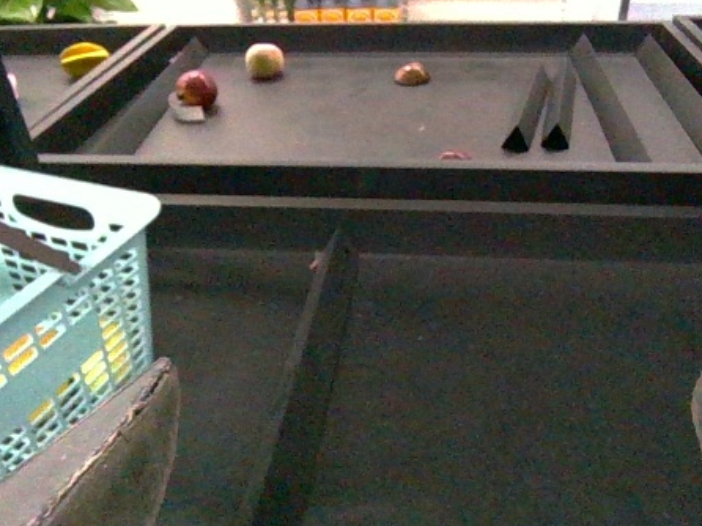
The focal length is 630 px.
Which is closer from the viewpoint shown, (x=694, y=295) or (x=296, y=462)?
(x=296, y=462)

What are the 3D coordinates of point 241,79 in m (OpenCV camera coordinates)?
(-0.252, -0.425, 1.453)

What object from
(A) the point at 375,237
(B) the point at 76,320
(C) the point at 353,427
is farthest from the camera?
(A) the point at 375,237

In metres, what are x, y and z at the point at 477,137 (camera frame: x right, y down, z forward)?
(0.232, -0.229, 1.129)

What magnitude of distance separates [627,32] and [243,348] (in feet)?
4.07

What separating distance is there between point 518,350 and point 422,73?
34.13 inches

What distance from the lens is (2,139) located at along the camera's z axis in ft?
3.00

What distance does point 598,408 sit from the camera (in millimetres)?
600

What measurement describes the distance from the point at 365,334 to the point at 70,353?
1.074 ft

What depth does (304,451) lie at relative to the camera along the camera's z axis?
0.57m

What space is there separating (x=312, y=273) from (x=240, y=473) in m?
0.30

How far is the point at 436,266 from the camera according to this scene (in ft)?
2.65

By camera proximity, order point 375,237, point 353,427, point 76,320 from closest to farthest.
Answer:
point 76,320
point 353,427
point 375,237

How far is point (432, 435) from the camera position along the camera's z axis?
590mm

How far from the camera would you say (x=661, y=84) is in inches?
48.90

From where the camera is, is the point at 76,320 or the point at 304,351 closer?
the point at 76,320

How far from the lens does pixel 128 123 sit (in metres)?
1.21

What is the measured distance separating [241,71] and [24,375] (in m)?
1.19

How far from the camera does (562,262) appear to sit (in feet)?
2.61

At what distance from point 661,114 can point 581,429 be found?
80.2 cm

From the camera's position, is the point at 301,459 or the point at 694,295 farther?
the point at 694,295

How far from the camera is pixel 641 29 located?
142.1 cm

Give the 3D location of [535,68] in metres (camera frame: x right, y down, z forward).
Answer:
(0.427, -0.449, 1.410)
